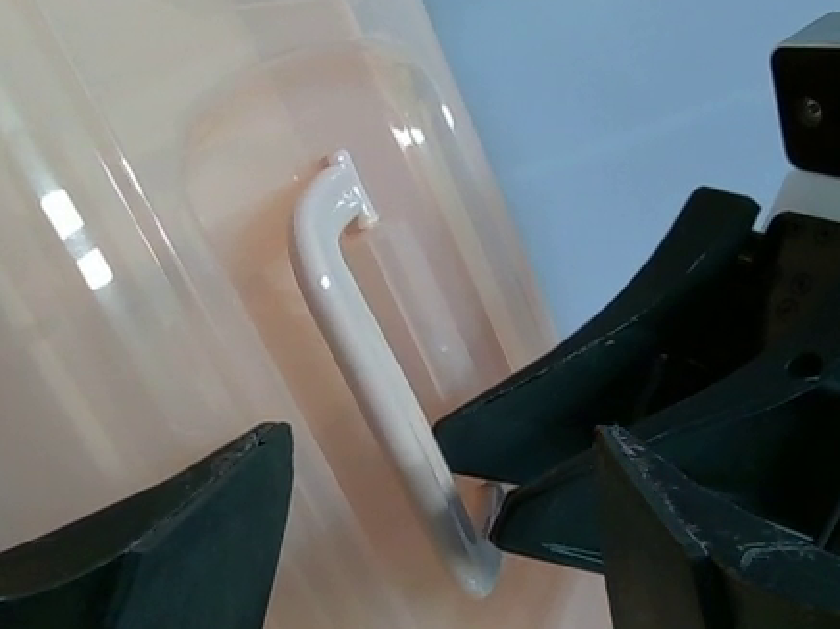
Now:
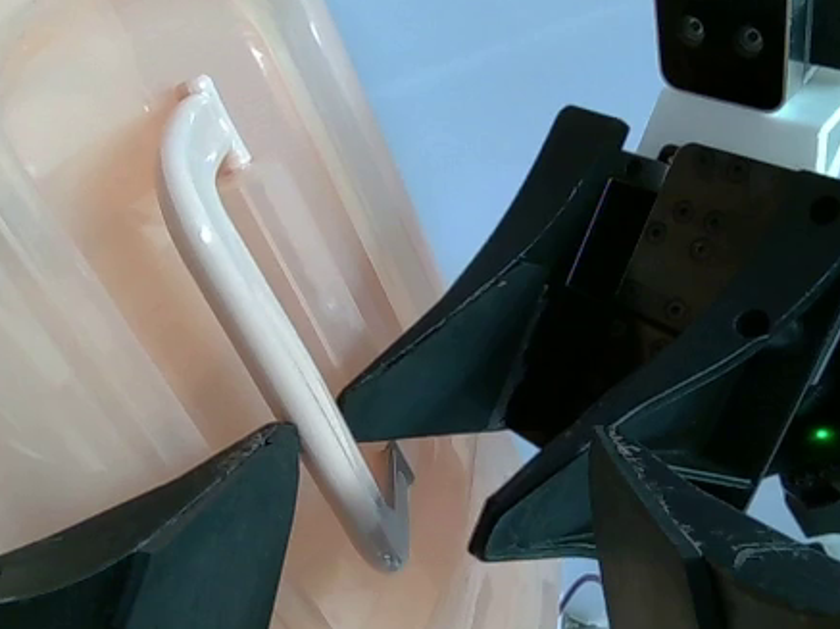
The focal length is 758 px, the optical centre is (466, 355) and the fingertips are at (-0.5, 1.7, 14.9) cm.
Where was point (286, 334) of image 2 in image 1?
[391, 370]
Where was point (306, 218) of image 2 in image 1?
[427, 272]
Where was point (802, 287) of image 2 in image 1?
out of view
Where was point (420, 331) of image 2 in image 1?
[522, 376]
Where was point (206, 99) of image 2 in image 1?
[342, 169]
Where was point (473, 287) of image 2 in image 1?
[581, 343]
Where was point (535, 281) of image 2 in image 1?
[645, 345]
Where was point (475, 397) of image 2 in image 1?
[571, 440]
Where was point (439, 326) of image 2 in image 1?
[541, 373]
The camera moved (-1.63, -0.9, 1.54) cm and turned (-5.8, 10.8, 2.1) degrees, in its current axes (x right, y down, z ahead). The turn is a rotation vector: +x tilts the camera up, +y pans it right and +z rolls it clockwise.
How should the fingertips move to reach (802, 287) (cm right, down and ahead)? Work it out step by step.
Same point in image 1: out of view, so can't triangulate
Depth by eye ≈ 16.8 cm
Right of the camera = (x - centre x) × depth / focal length = (802 - 466) × 16.8 / 758 = 7.4 cm
Down from the camera = (y - centre y) × depth / focal length = (287 - 355) × 16.8 / 758 = -1.5 cm
Offset = (right, down, depth) - fingertips = (7.4, -1.5, 16.8) - (-0.5, 1.7, 14.9) = (7.9, -3.2, 1.9) cm
Between the fingers? no
